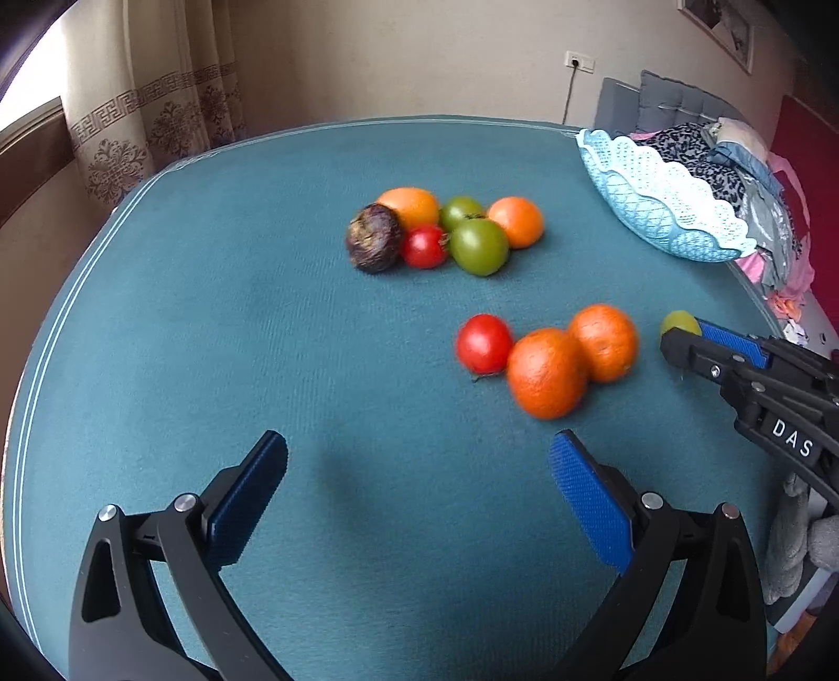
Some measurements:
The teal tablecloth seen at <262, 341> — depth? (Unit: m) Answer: About 0.157m
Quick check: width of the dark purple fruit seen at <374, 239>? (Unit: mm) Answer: About 36mm
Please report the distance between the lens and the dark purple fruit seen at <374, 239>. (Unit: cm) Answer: About 17.1cm
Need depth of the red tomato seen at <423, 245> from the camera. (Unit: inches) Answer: About 7.1in
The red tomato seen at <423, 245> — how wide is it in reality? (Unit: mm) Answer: About 23mm
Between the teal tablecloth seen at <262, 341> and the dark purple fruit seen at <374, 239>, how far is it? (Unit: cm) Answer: About 8.2cm
